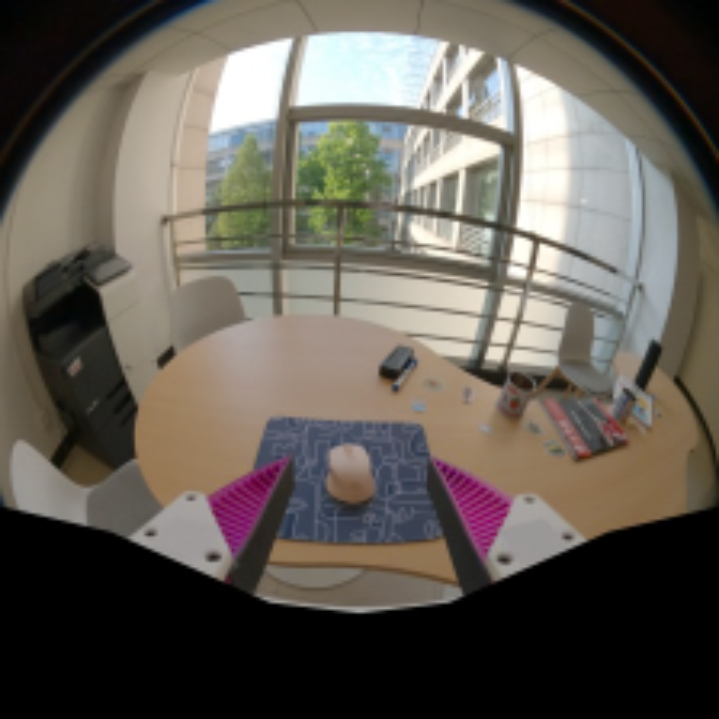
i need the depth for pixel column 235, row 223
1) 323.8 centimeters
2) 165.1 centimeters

2

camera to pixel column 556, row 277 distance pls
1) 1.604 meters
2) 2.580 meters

1

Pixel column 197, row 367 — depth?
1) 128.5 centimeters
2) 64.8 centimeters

2

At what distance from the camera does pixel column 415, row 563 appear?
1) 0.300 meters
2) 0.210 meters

1

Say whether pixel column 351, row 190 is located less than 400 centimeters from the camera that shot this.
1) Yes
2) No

1

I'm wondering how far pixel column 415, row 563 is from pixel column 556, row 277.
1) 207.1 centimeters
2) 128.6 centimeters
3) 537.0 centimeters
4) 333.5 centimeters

1

